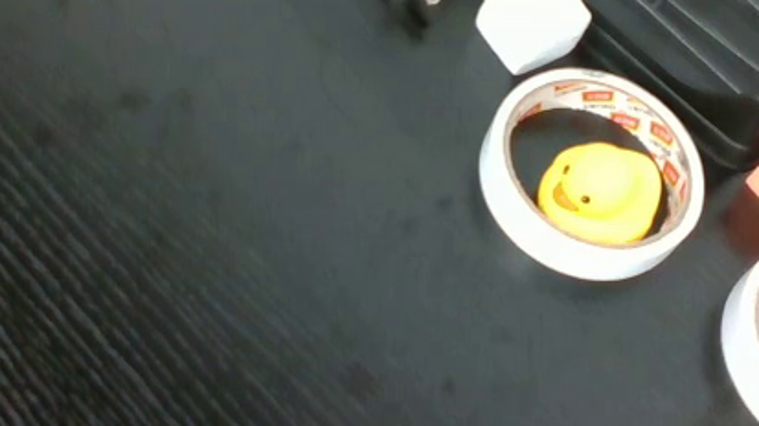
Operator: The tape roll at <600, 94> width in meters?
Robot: Around 0.091 m across.
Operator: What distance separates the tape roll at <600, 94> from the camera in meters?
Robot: Approximately 0.485 m.
